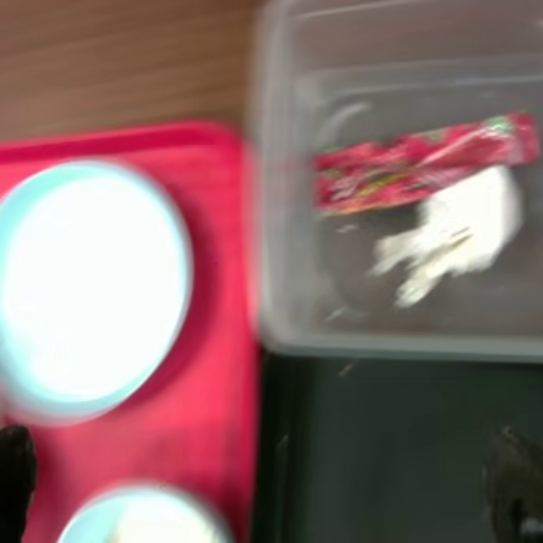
The overall length of the red wrapper works out to 13.4 cm.
Measured in 3D, the distance from the red wrapper located at (374, 175) to the red tray located at (177, 436) is 22.0 cm.
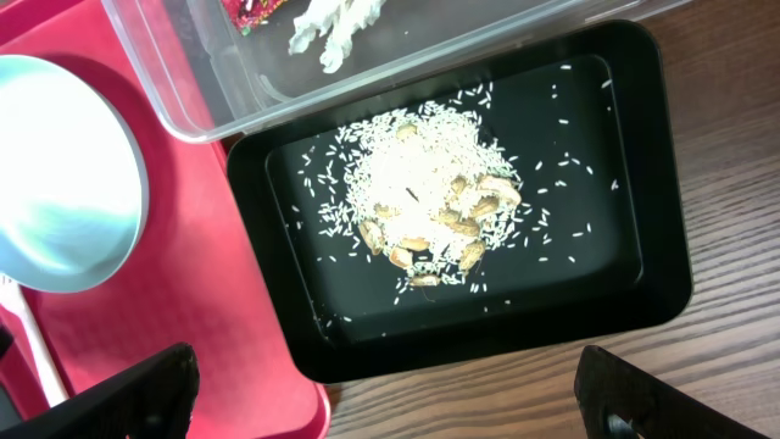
Measured in 3D, the distance from the red tray located at (185, 294) to the light blue bowl located at (74, 183) is 12.6 cm.
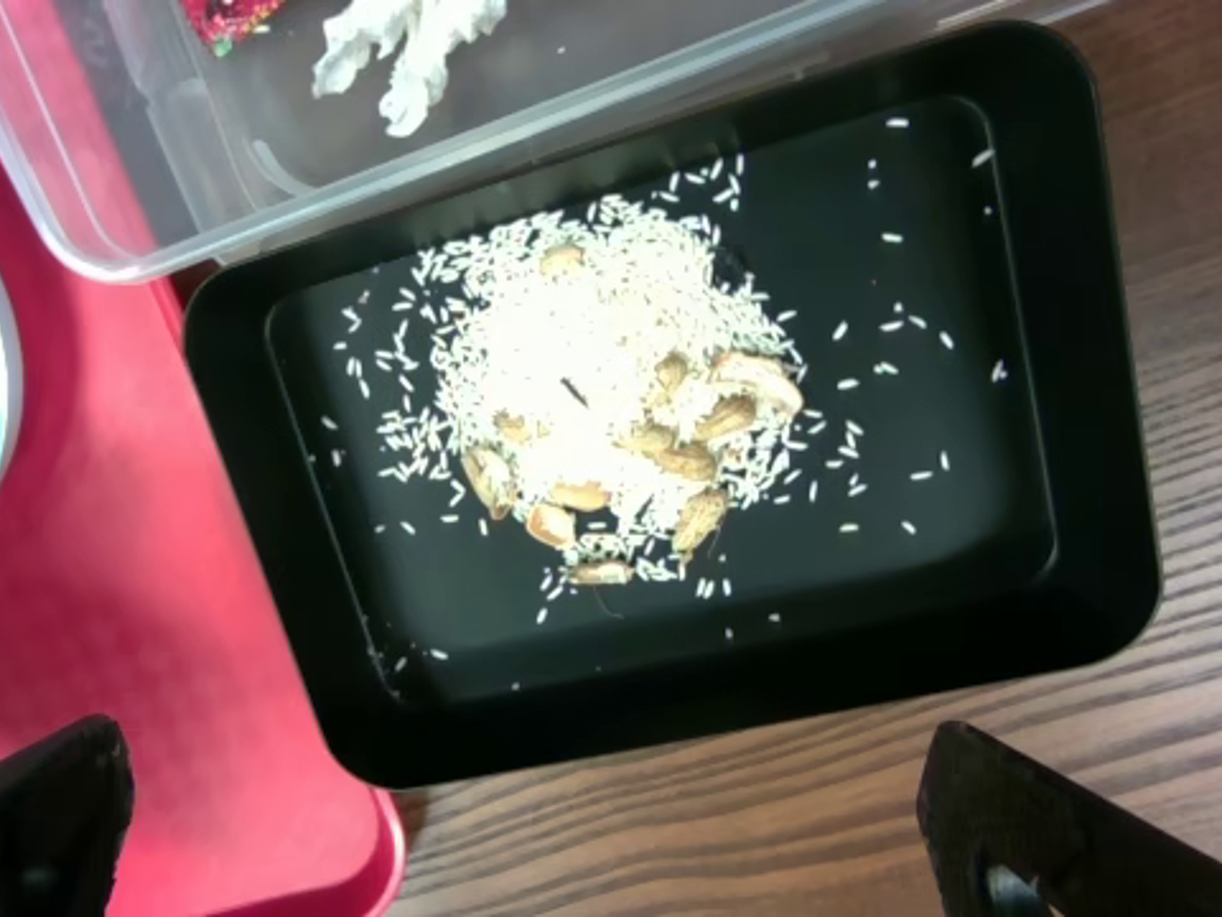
Measured in 3D, the distance from the black tray located at (874, 615) to the red tray located at (92, 607) is 29.9 cm.
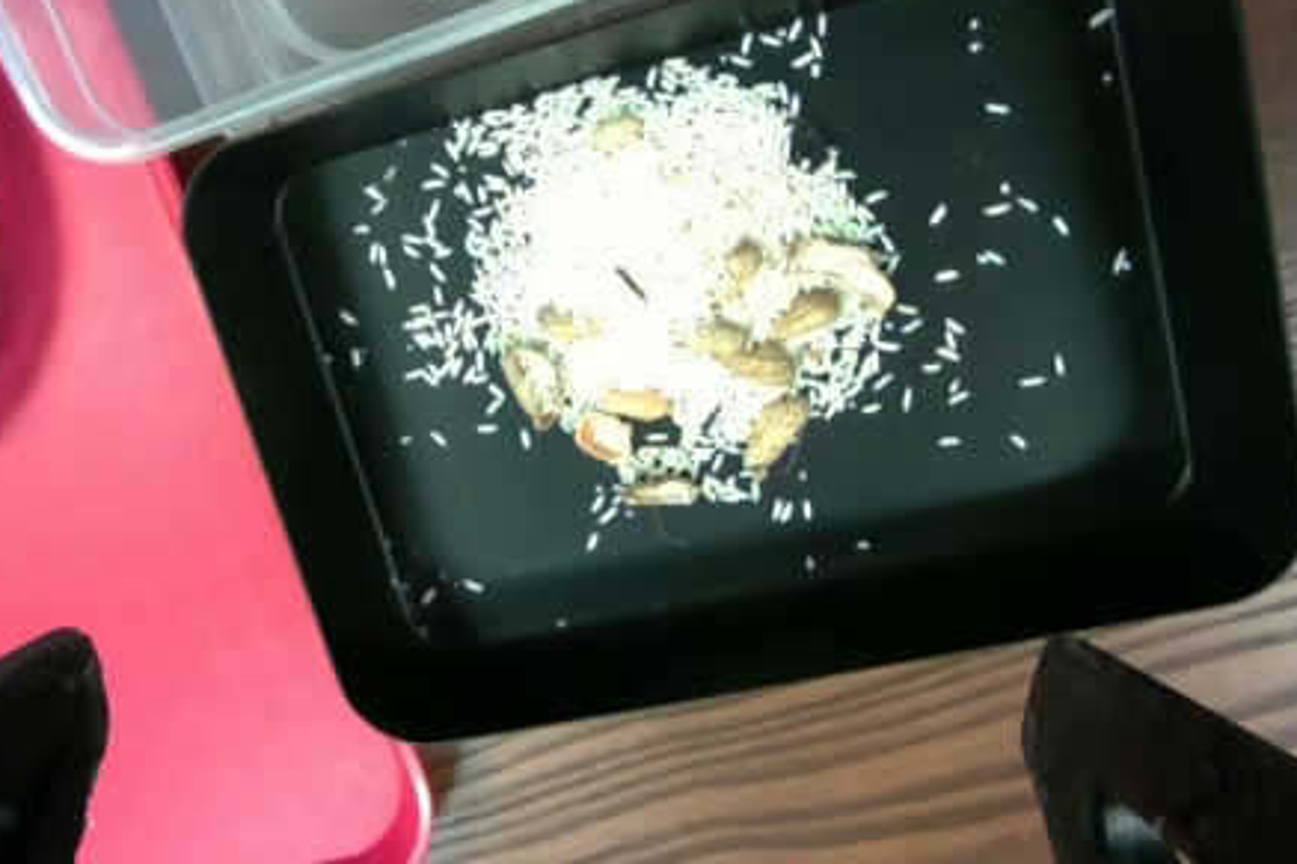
Measured in 3D, the distance from the black tray located at (983, 541) to the red tray located at (81, 518) is 29.7 cm.
